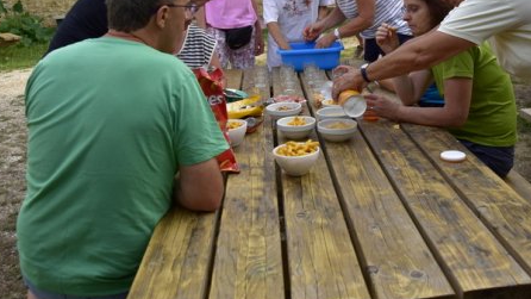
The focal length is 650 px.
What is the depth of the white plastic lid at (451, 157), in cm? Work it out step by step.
Edges: (439, 156), (466, 156)
Real size ~ 9.6 cm
Size in pixels = 466 - 439 = 27 px
Distance = focal length * real size / size in pixels = 650 * 9.6 / 27 = 231.1 cm
